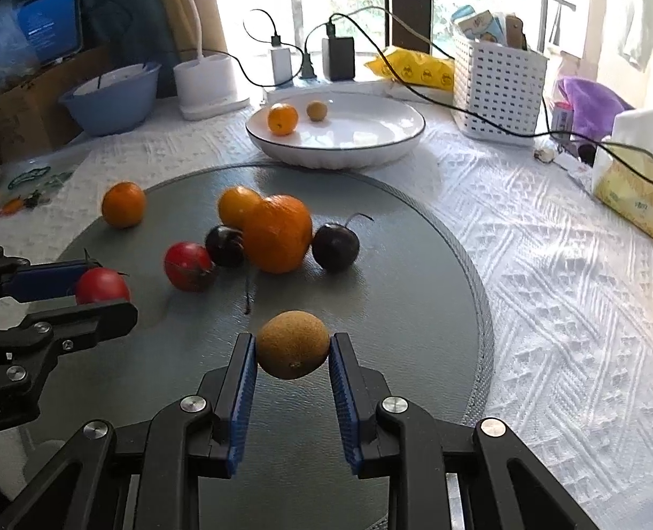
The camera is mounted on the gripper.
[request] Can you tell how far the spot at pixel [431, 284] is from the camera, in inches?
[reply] 7.4
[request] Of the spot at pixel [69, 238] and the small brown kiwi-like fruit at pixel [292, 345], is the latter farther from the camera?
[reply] nope
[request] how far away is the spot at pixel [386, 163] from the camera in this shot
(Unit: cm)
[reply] 28.7
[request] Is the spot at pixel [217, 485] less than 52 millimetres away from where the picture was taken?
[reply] nope
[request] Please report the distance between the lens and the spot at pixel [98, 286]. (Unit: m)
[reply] 0.124
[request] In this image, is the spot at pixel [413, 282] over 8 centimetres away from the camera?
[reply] yep
